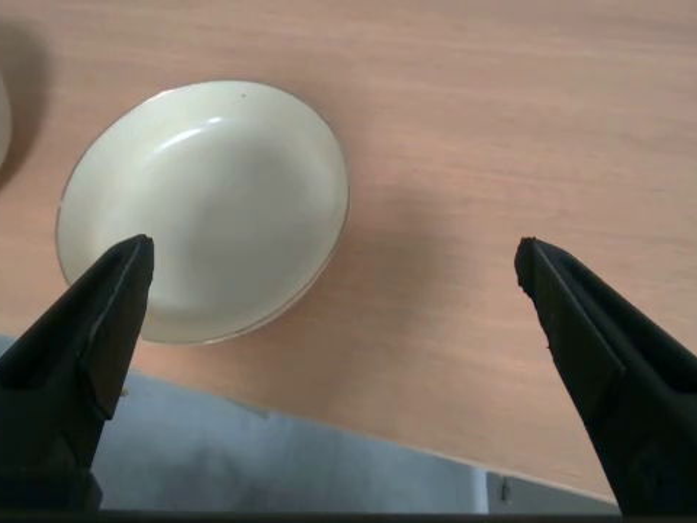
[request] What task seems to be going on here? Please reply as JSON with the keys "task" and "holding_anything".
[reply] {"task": "possibly reaching for a dish on a table", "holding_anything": false}
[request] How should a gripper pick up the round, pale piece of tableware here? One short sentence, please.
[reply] Grip it gently by the rim and keep it level as you lift.
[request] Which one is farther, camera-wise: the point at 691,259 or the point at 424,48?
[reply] point at 424,48
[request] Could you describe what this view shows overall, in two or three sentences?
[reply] A shallow, round, off-white dish with a thin darker rim sits near the edge of a light wood-grain surface. Two black gripper fingers reach in from the lower left and right, and part of another pale object shows at the left edge. Beyond the edge of the surface, a greyish-blue area is visible below.
